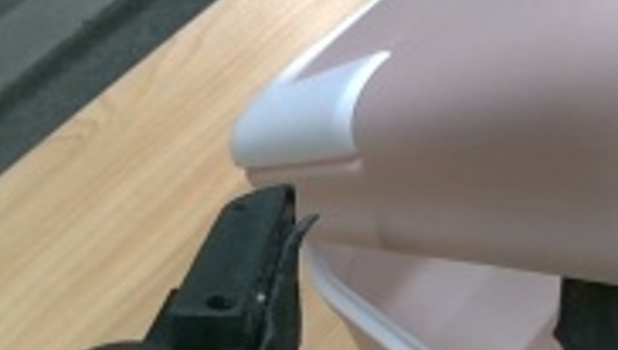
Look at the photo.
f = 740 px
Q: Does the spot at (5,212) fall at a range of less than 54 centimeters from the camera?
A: Yes
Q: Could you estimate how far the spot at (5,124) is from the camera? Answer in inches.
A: 53.8 inches
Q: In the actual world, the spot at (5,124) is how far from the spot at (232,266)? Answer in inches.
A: 55.0 inches
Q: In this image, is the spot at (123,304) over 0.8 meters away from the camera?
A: No
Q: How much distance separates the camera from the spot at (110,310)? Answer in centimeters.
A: 35.2 centimeters
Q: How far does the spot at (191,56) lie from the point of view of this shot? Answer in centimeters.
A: 45.0 centimeters
